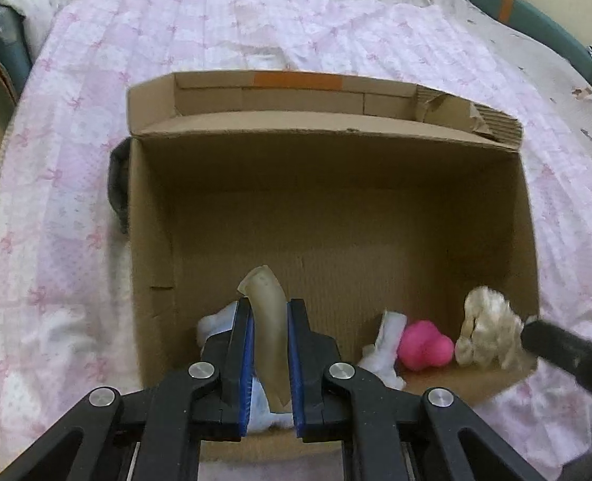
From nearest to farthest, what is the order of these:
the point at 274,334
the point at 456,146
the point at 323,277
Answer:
the point at 274,334 → the point at 456,146 → the point at 323,277

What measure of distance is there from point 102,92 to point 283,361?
0.418m

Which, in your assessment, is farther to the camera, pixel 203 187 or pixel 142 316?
pixel 203 187

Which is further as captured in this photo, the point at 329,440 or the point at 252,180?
the point at 252,180

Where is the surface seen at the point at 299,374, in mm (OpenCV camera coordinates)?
(1, 35, 80)

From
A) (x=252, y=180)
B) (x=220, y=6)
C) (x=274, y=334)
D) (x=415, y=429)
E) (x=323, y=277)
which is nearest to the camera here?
(x=415, y=429)

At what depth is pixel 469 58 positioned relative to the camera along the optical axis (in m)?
0.603

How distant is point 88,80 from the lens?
0.337 m

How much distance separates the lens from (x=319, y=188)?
27.7 centimetres

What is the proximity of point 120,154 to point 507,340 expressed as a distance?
1.078 ft

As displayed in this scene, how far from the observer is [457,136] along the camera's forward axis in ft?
0.672

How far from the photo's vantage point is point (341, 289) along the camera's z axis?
27.1 cm

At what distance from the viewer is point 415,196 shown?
29.9 centimetres

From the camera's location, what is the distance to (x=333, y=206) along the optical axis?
0.280m

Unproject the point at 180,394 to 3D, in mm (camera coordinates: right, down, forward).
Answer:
(-27, 37, 69)

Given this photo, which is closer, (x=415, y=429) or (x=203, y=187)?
(x=415, y=429)

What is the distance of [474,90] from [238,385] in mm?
667

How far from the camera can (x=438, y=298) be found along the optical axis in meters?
0.289

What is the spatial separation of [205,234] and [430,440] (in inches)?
8.99

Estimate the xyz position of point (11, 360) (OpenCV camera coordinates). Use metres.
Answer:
(-0.266, 0.122, 0.205)

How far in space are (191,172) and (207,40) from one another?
1.425 ft

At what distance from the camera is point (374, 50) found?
533 millimetres

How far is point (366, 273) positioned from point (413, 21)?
2.461 ft
